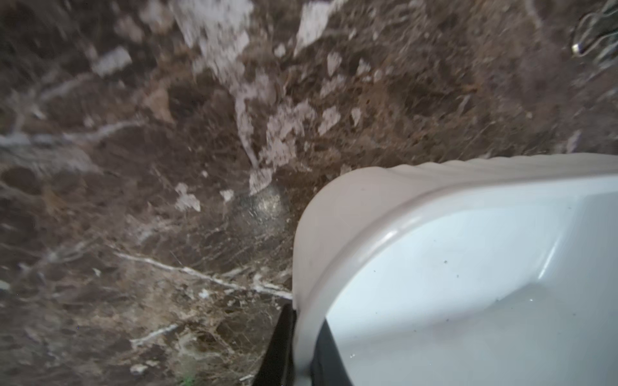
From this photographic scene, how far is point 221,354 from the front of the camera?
197 millimetres

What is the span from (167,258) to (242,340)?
3.98 inches

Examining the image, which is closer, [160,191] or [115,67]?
[115,67]

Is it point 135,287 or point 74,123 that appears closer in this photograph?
point 74,123

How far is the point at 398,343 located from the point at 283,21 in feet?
0.663

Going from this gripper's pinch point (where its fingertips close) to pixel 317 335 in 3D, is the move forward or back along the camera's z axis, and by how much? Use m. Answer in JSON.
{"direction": "back", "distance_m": 0.027}

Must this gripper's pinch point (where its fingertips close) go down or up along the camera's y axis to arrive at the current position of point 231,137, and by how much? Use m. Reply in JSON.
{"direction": "up", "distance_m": 0.078}

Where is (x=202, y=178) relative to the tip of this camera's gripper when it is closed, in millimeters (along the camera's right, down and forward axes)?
(-57, -58, 28)

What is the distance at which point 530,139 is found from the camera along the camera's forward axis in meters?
0.139

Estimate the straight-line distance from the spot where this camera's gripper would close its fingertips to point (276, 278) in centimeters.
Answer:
7.2

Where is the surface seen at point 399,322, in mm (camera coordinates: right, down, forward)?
(72, 90, 159)

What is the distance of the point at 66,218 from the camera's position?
12.4 cm

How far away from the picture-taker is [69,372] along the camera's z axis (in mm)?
182

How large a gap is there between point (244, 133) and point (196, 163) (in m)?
0.031

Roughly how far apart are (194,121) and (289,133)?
49 mm

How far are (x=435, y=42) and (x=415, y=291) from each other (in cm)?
14.6

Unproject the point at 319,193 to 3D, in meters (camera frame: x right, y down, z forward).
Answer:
(0.011, 0.001, 0.135)

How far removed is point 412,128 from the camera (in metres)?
0.126

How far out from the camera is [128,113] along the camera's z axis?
0.105 m

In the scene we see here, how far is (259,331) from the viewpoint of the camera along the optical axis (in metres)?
0.189

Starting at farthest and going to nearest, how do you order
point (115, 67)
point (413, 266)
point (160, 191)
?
point (413, 266), point (160, 191), point (115, 67)

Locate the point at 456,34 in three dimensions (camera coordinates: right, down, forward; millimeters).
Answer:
(77, -74, 108)

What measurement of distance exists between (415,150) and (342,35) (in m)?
0.074

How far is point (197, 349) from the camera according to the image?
18.9 cm

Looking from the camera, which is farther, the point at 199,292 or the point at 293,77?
the point at 199,292

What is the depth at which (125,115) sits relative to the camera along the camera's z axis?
0.105 m

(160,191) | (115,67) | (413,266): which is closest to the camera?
(115,67)
